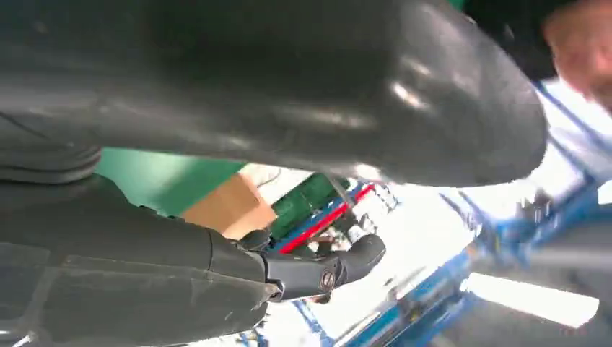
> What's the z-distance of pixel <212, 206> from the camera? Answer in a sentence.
Pixel <212, 206> sits 81.1 centimeters from the camera.
